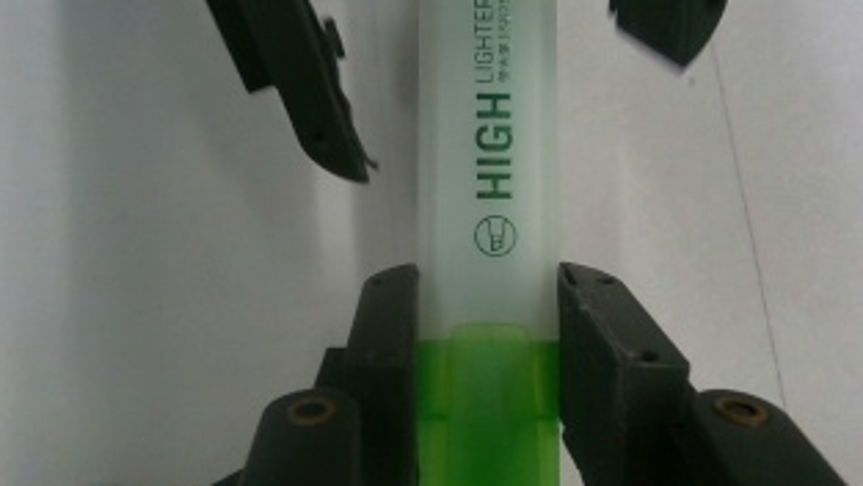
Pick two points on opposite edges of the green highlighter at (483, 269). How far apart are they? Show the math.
Real size ≈ 1.9 cm
Edge pixels: (420, 269), (552, 269)
Size in the image = 552 − 420 = 132 px
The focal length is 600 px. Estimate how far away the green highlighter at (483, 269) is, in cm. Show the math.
Depth = focal length × real size / size in the image = 600 × 1.9 / 132 = 8.6 cm
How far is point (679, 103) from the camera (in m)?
0.159
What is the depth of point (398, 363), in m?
0.071
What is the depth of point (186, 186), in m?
0.144
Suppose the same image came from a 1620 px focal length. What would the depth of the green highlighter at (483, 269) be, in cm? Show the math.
Depth = focal length × real size / size in the image = 1620 × 1.9 / 132 = 23.3 cm
